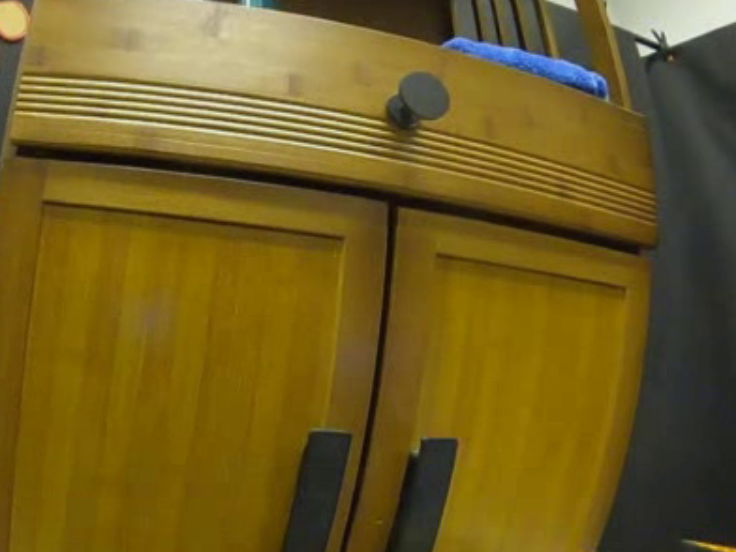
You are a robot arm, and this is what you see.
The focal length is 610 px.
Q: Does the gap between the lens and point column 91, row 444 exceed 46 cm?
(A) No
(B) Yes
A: (A)
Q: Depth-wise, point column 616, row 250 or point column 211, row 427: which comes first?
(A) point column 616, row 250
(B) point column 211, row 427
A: (B)
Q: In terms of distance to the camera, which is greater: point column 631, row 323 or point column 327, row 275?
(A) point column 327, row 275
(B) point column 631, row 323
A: (B)
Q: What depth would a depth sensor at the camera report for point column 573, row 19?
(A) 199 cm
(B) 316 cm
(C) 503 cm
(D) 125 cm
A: (D)
